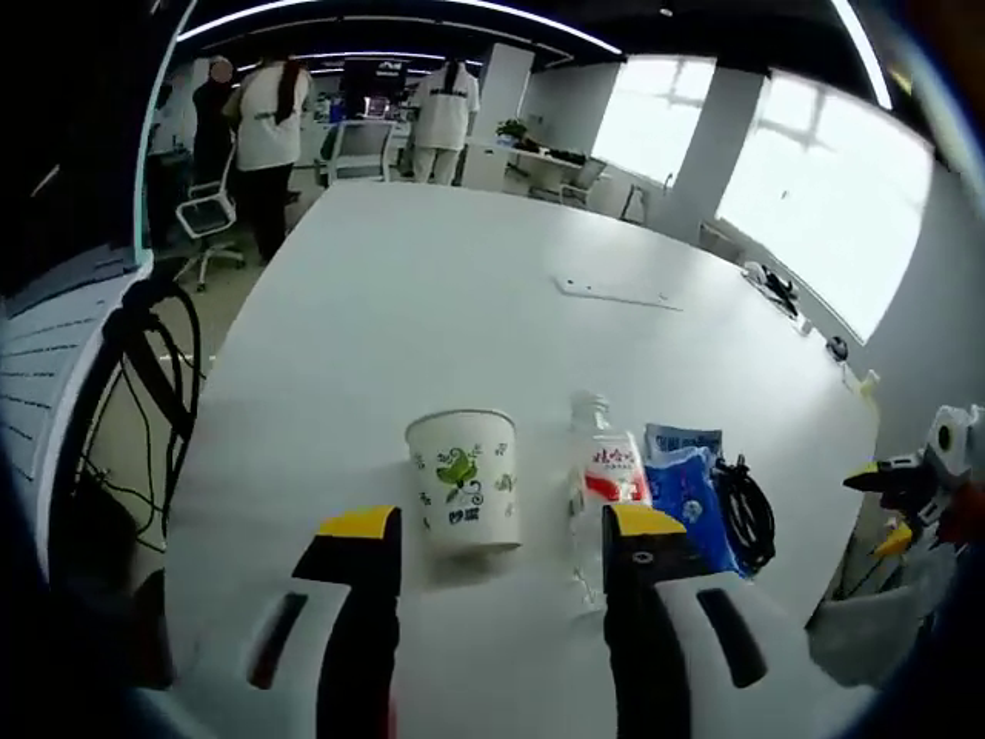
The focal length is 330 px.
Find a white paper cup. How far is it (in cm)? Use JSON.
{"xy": [462, 496], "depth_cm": 16.0}
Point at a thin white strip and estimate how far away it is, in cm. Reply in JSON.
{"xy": [616, 293], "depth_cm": 53.3}
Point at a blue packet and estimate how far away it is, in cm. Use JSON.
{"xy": [682, 501], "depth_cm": 21.7}
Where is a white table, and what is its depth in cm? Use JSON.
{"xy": [462, 277], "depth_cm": 44.1}
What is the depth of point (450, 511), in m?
0.156
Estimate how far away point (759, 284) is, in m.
1.228
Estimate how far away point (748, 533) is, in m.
0.214
